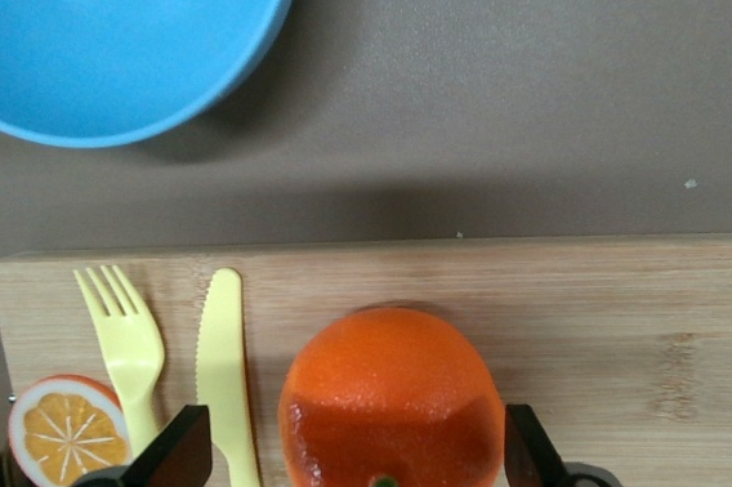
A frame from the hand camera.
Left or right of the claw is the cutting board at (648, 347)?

Hmm, right.

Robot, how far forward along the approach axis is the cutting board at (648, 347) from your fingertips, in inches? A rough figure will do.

Close to 1 inch.

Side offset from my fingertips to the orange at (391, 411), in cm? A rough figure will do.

For the orange at (391, 411): 1 centimetre right.

